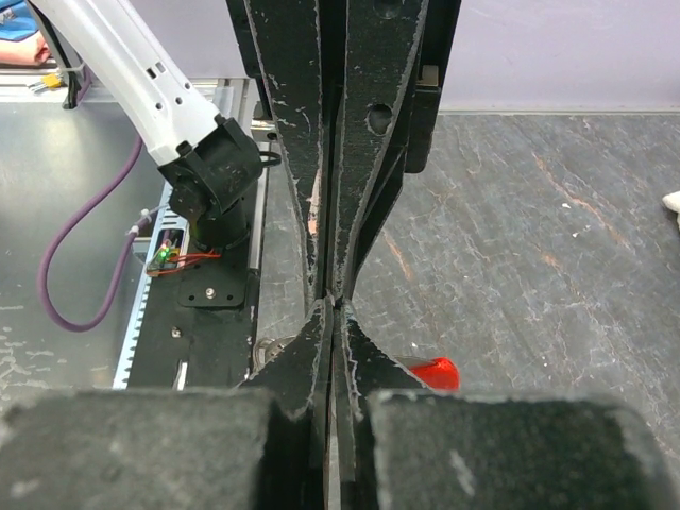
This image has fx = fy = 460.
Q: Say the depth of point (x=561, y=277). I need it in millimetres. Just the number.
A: 519
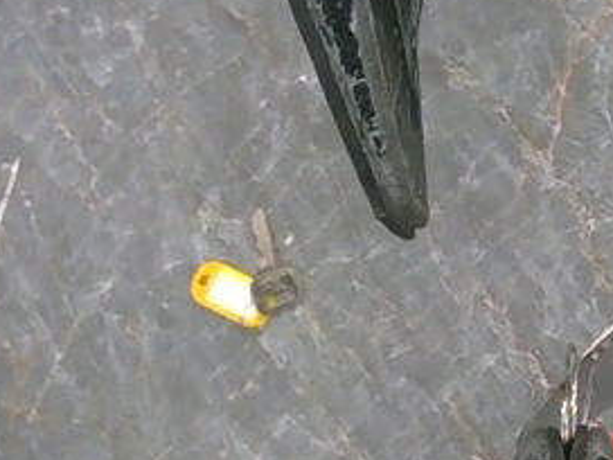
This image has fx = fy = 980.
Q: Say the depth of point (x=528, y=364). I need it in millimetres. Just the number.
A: 392
